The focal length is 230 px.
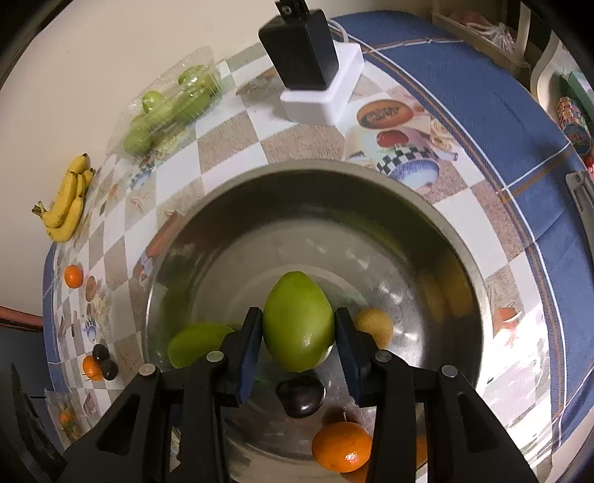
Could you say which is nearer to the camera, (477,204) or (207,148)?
(477,204)

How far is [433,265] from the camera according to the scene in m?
0.11

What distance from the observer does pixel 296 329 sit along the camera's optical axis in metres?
0.10

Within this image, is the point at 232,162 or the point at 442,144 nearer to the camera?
the point at 442,144

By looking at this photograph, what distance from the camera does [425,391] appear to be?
0.06 m

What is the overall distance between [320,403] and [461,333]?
9.0 cm

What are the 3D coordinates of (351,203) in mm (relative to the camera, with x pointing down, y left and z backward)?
(-32, -33, -133)

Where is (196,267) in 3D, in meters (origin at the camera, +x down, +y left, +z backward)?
(0.010, 0.079, -0.169)

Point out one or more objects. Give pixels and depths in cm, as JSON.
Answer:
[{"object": "green mango", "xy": [299, 321], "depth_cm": 10.2}, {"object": "small yellow fruit", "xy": [375, 327], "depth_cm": 11.1}, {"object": "steel bowl", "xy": [438, 222], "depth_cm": 10.1}, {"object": "dark plum", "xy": [300, 395], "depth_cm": 11.3}]

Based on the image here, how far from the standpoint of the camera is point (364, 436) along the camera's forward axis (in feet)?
0.32

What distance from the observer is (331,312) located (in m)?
0.11

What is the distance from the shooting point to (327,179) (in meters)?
0.13

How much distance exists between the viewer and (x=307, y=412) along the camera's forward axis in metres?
0.11

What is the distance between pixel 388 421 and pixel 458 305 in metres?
0.08

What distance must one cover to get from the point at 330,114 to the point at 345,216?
0.09 metres

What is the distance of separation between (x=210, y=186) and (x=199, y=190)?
13 mm

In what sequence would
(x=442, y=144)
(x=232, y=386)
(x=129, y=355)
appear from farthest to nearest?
1. (x=129, y=355)
2. (x=442, y=144)
3. (x=232, y=386)

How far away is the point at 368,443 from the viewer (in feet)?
0.30
